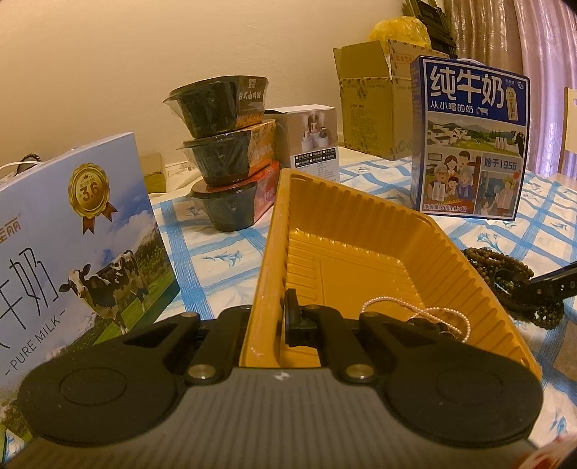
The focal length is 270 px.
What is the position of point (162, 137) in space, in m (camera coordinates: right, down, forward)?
(-0.453, -0.353, 0.930)

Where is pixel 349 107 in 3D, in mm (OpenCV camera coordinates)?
(253, -442, 890)

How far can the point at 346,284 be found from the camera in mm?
246

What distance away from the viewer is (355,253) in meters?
0.318

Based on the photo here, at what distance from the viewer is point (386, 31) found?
968 millimetres

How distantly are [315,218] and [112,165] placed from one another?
22.6 cm

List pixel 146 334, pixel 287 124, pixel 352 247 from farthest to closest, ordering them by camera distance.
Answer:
pixel 287 124
pixel 352 247
pixel 146 334

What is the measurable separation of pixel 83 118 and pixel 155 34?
1.387ft

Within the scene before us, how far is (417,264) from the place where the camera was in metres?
0.298

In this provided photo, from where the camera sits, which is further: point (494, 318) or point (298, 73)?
point (298, 73)

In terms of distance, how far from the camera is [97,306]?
0.197 metres

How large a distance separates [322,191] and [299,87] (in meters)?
0.995

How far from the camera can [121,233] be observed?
0.228m

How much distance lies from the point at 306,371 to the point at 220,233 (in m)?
0.408

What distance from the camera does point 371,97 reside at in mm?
769

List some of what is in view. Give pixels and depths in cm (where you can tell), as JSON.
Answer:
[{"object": "worktop", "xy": [224, 260], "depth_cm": 37.5}, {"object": "yellow tray", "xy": [361, 231], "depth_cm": 32.3}, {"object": "thin pearl chain", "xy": [433, 314]}]

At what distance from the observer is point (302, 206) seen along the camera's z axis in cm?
30.4

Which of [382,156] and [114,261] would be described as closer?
[114,261]
